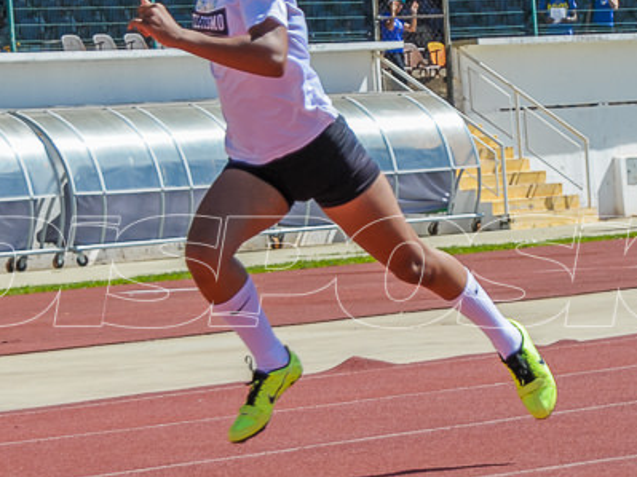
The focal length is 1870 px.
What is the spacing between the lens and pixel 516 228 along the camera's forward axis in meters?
28.3

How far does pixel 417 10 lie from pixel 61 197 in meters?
8.45

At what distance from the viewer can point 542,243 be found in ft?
79.5

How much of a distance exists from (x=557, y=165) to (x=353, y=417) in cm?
2270

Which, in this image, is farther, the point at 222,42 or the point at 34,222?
the point at 34,222

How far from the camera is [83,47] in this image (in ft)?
87.9

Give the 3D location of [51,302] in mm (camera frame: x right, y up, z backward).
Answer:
(-2691, -644, -18894)

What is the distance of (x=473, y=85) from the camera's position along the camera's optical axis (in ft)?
101

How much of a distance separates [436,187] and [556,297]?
1171cm

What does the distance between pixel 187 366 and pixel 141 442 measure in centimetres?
342

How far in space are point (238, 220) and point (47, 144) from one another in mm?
18029

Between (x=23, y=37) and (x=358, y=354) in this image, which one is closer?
(x=358, y=354)

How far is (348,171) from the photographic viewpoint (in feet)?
23.8

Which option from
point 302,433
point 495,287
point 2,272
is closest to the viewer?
point 302,433

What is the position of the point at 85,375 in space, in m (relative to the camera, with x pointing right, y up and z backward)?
(-1.50, -0.88, -12.02)

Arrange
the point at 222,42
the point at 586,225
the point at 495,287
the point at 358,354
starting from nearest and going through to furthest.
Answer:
the point at 222,42 → the point at 358,354 → the point at 495,287 → the point at 586,225

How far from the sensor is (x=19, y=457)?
8616 millimetres

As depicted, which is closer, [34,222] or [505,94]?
[34,222]

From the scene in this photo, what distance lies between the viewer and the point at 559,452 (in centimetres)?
755

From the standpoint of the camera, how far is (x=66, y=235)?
971 inches

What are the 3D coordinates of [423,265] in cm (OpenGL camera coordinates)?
(42, -11, -740)

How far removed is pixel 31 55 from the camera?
2607 cm

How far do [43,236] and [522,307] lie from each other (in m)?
10.8
